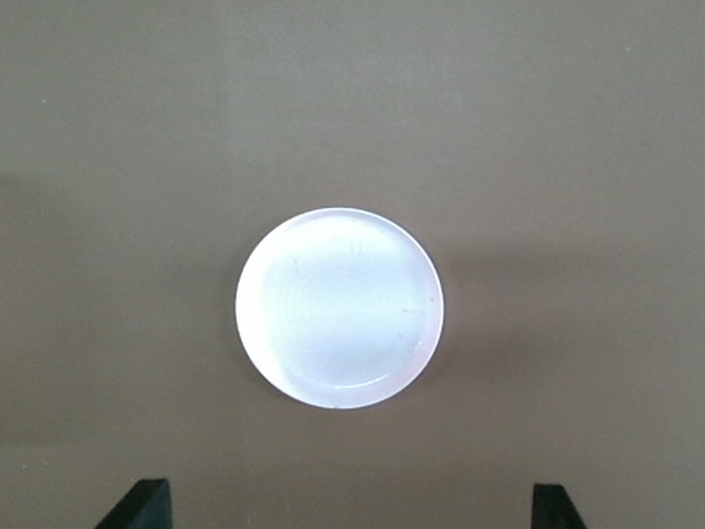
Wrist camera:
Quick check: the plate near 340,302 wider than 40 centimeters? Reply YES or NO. NO
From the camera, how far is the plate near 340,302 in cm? 56.3
